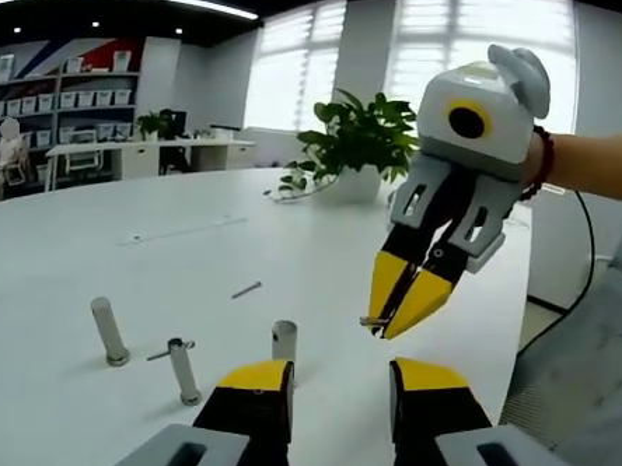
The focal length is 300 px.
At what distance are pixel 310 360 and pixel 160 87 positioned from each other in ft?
18.02

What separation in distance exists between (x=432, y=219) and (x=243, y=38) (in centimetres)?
514.9

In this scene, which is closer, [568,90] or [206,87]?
[568,90]

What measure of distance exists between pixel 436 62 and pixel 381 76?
1.833 feet

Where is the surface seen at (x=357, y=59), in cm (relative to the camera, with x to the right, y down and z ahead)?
(44.9, -178.9, 265.1)

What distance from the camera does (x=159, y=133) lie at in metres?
2.97

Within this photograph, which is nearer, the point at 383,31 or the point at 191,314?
the point at 191,314

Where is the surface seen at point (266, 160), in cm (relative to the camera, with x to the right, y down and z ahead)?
(-59.3, -96.3, 383.5)

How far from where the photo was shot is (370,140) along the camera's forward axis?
33.55 inches

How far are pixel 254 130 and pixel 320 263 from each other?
12.651 ft

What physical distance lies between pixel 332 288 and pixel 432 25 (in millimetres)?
2829

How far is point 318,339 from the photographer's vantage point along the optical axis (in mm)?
305

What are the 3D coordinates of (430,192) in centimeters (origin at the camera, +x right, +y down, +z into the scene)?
(7.8, -2.7, 18.2)

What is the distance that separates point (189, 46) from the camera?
4.40m

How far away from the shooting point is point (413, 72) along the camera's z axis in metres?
2.33

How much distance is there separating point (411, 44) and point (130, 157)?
2877mm

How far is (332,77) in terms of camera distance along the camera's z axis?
2.99m

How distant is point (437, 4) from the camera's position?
1990 mm

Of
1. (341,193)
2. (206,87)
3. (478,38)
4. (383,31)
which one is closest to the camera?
(341,193)

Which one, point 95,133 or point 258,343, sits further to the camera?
point 95,133

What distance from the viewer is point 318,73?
10.232 ft

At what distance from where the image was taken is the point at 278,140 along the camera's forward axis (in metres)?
3.66

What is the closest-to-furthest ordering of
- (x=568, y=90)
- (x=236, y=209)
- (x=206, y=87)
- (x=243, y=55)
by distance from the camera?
(x=236, y=209)
(x=568, y=90)
(x=243, y=55)
(x=206, y=87)
